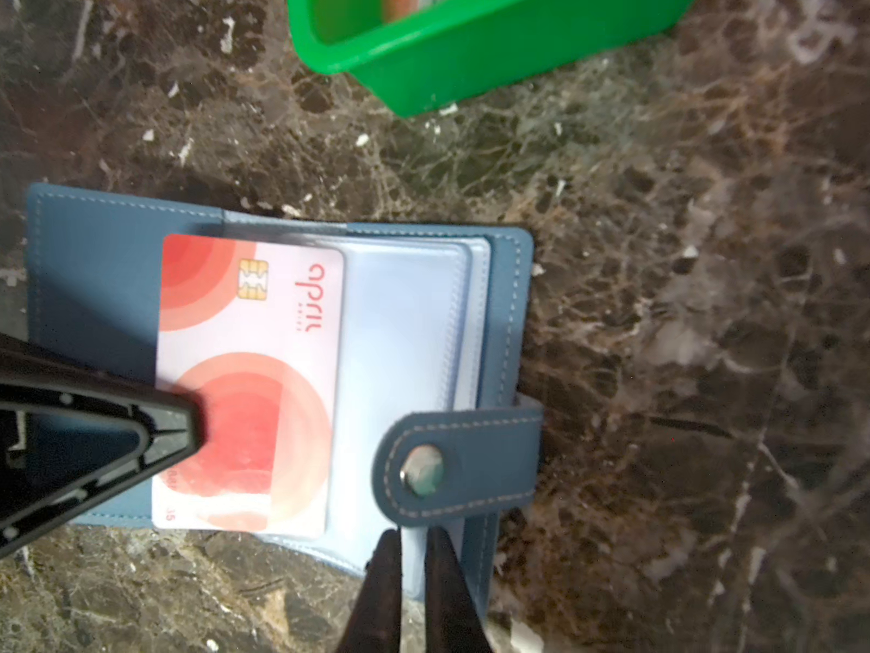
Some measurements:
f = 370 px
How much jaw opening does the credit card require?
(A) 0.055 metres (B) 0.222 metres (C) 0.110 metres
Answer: A
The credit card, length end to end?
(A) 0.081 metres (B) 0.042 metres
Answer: A
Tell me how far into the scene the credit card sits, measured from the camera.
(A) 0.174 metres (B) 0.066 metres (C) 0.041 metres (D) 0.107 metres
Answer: D
